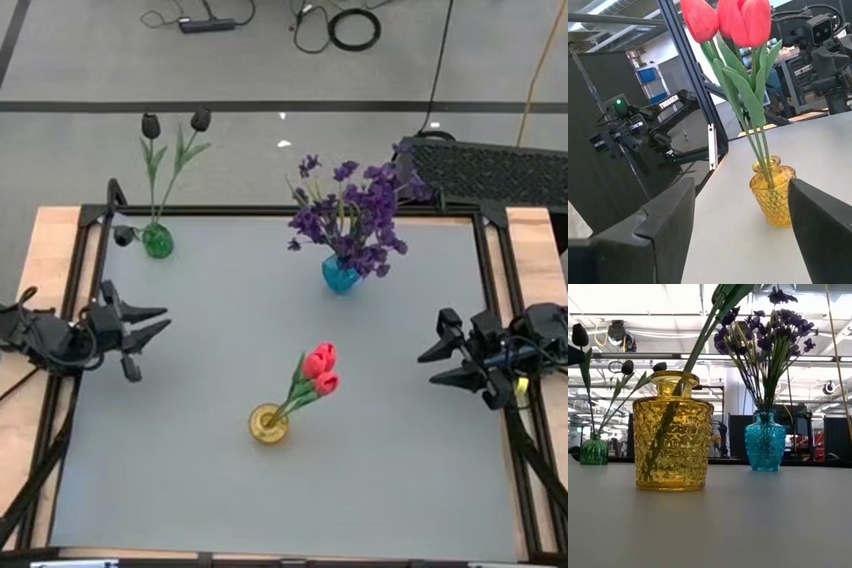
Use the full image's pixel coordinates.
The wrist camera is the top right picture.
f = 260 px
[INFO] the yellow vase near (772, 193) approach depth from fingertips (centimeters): 21.7
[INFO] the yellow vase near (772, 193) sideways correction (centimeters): right: 6.4
